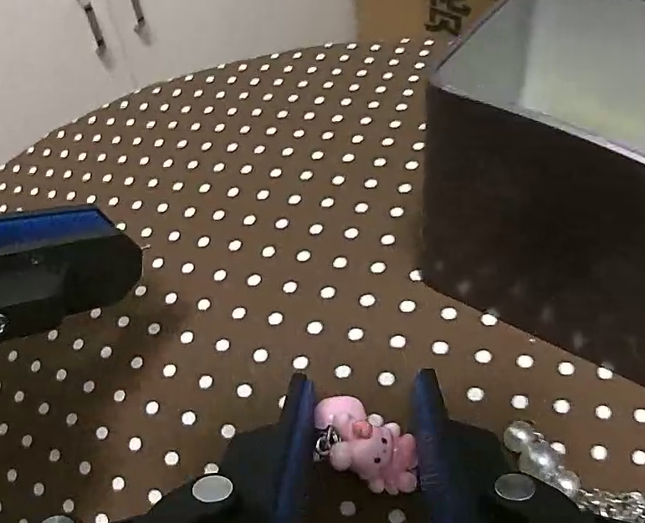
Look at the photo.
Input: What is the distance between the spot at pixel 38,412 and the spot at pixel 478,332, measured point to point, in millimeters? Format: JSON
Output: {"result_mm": 133}
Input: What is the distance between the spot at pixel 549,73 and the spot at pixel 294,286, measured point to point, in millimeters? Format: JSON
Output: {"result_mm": 121}
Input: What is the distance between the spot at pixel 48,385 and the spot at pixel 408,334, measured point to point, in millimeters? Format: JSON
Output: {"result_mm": 111}
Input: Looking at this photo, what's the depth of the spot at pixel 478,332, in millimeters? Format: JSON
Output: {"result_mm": 139}
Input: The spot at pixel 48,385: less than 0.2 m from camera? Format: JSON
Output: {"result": true}
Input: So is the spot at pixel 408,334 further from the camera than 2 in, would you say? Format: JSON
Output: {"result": true}
